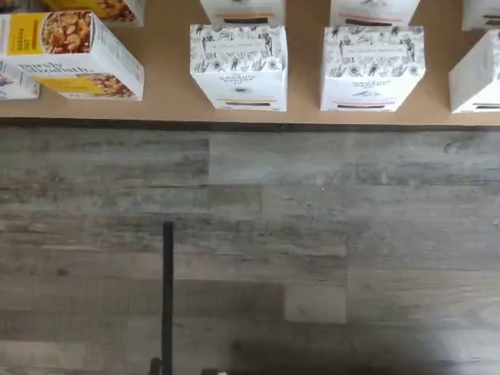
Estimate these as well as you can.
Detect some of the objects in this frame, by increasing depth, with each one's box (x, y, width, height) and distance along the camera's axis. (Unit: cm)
1. white patterned box: [320, 26, 106, 86]; 58.5 cm
2. white patterned box: [190, 25, 98, 86]; 59.9 cm
3. white patterned box: [0, 11, 145, 90]; 60.3 cm
4. white patterned box: [449, 30, 51, 82]; 63.8 cm
5. white patterned box: [0, 61, 40, 40]; 75.2 cm

